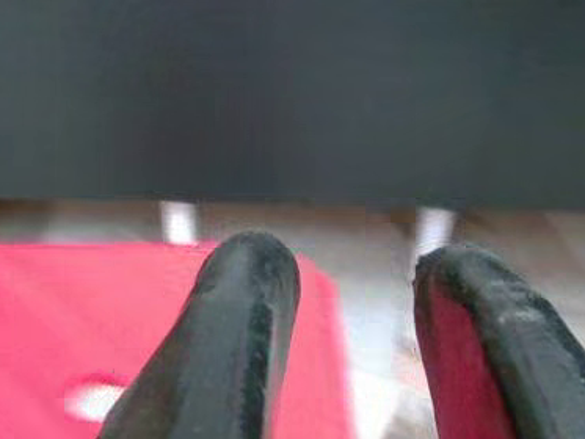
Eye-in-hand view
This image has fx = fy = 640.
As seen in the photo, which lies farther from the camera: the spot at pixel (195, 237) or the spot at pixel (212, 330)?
spot at pixel (195, 237)
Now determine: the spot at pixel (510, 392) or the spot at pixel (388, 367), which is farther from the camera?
spot at pixel (388, 367)
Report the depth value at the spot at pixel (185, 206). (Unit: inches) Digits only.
35.9
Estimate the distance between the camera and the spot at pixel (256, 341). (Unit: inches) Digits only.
2.6
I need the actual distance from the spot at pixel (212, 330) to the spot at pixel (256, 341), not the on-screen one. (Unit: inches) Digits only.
0.2
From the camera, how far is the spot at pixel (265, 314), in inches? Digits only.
2.8
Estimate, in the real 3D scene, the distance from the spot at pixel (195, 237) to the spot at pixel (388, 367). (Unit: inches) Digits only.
14.5
